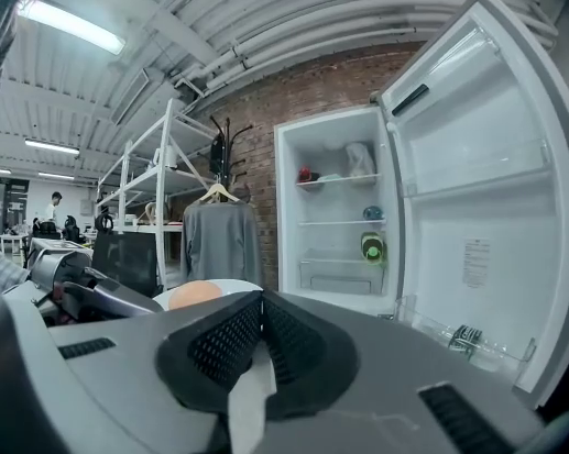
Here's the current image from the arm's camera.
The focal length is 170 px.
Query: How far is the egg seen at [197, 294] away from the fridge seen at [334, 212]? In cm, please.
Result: 97.9 cm
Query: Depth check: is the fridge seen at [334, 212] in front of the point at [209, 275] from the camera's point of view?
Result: no
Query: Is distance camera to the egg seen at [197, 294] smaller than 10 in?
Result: yes
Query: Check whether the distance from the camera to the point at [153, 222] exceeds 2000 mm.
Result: no
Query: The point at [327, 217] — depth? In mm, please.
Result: 1048 mm
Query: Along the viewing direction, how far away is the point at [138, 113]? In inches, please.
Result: 57.5 in
